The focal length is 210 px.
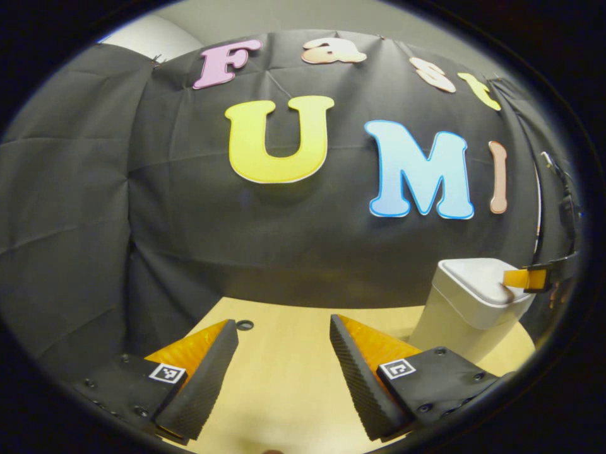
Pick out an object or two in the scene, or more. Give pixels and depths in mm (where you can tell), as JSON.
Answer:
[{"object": "pale wooden counter", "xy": [286, 378], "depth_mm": 338}, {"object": "white plastic bin", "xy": [469, 311]}]

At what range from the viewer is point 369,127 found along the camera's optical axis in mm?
545

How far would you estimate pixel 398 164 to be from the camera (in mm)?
546

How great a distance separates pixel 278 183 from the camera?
593mm

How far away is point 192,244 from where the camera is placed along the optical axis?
25.35 inches

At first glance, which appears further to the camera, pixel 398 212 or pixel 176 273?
pixel 176 273

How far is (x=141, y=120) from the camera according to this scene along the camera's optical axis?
1.817 ft

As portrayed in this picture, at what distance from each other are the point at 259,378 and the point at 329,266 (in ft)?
1.38

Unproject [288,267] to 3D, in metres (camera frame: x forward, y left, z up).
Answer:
(0.625, 0.044, -0.148)

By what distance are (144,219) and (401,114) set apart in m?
1.09

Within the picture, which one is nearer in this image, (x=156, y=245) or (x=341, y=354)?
(x=341, y=354)

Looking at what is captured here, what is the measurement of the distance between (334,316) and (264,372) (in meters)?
0.39

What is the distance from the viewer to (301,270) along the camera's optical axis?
623 mm

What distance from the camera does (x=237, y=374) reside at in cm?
32.6

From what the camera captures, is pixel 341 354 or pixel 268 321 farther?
pixel 268 321

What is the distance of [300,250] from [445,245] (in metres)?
0.50

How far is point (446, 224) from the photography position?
54.7 centimetres

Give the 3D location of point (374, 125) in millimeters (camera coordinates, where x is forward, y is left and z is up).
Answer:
(543, -242, 371)
